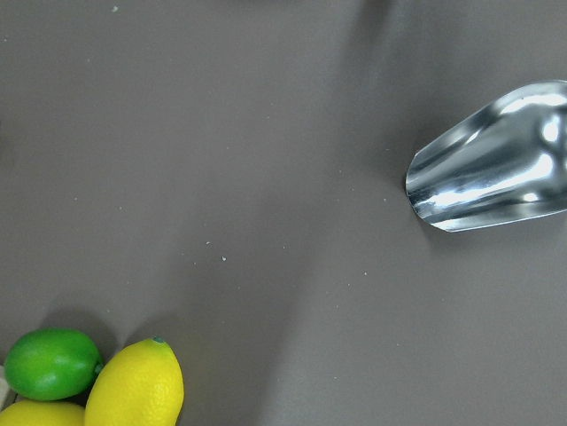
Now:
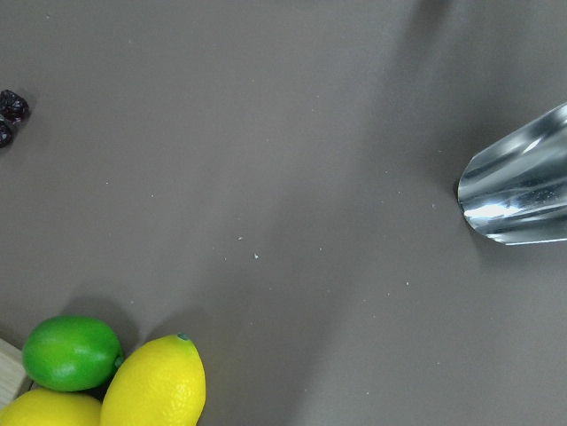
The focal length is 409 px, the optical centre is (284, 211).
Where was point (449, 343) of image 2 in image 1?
[406, 325]
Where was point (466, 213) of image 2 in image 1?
[414, 205]
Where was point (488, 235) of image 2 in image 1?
[435, 224]
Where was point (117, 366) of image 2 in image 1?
[97, 372]
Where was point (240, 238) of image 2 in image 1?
[208, 242]
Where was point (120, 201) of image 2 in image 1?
[90, 215]
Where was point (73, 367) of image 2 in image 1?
[54, 377]
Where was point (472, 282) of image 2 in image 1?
[424, 268]
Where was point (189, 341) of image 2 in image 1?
[164, 343]
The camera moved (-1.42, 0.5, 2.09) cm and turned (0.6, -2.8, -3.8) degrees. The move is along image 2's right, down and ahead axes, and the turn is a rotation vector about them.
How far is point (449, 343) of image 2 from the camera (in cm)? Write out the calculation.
Same point in image 1: (406, 325)
Lens distortion: small
Corrected for the turn = (406, 325) rotated by (-0.6, 2.8, 3.8) degrees = (420, 340)
Shift in x = 420 - 449 = -29 px
Pixels from centre = 420 - 284 = 136 px
Depth = (focal length · move right - pixels from centre · move ahead) / shift = (409 · (-1.42) - 136 · 2.09) / (-29) = (-580.78 - 284.24) / (-29) = -865.02 / (-29) = 29.8 cm
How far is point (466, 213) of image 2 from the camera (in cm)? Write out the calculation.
Same point in image 1: (414, 205)
Lens distortion: small
Corrected for the turn = (414, 205) rotated by (-0.6, 2.8, 3.8) degrees = (436, 219)
Shift in x = 436 - 466 = -30 px
Pixels from centre = 436 - 284 = 152 px
Depth = (focal length · move right - pixels from centre · move ahead) / shift = (409 · (-1.42) - 152 · 2.09) / (-30) = (-580.78 - 317.68) / (-30) = -898.46 / (-30) = 29.9 cm
